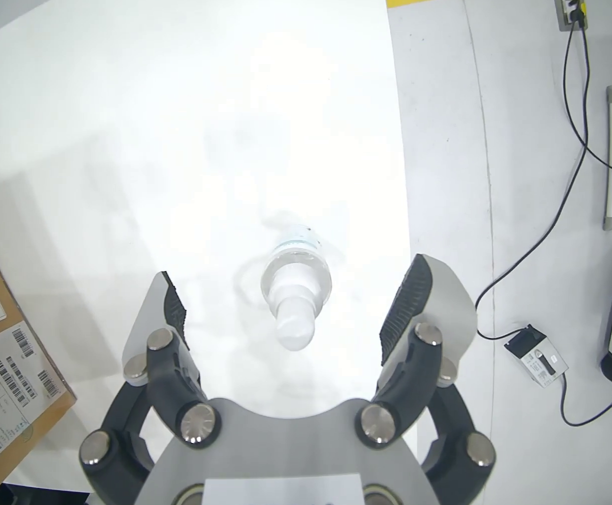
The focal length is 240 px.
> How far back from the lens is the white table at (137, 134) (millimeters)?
Close to 189 mm.
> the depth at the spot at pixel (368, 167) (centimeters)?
About 20.4 cm from the camera.
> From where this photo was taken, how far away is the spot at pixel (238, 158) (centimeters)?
Roughly 19.8 cm from the viewpoint.
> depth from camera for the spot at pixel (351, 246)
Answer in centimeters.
22.4 cm or so.
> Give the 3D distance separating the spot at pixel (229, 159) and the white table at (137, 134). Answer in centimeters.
roughly 7.9 cm
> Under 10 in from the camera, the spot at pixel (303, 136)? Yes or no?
yes
